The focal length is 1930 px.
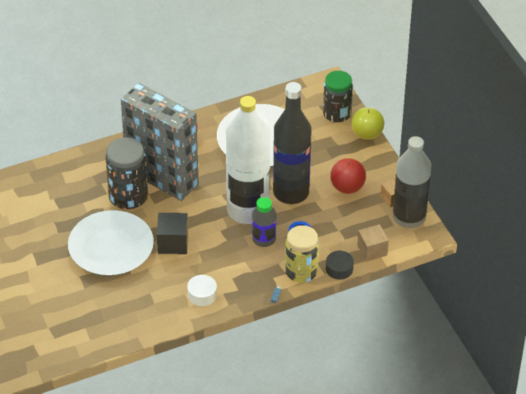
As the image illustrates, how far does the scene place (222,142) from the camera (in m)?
4.083

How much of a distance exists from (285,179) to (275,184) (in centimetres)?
4.1

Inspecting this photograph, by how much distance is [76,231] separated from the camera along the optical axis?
3.909 meters

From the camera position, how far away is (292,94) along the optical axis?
3781 millimetres

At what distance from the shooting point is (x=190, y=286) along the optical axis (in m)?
3.799

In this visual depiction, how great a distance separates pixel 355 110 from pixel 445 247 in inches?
16.75

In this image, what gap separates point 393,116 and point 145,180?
1.297 m

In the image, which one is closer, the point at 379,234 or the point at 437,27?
the point at 379,234

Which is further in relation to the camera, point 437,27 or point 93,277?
point 437,27

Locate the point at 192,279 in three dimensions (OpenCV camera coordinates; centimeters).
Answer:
(-13.9, 16.3, 381.2)

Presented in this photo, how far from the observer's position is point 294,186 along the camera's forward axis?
3945 mm

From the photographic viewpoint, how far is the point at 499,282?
4251 millimetres

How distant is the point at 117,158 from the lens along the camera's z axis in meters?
3.877

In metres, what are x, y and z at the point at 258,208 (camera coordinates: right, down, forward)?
(-0.009, 0.024, 3.842)

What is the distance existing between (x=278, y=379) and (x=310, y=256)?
0.790 meters

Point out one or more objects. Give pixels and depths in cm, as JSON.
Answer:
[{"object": "bottle", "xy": [412, 185], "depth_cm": 384.7}]

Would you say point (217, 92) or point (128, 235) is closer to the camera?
point (128, 235)

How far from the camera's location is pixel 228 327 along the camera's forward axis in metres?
3.790
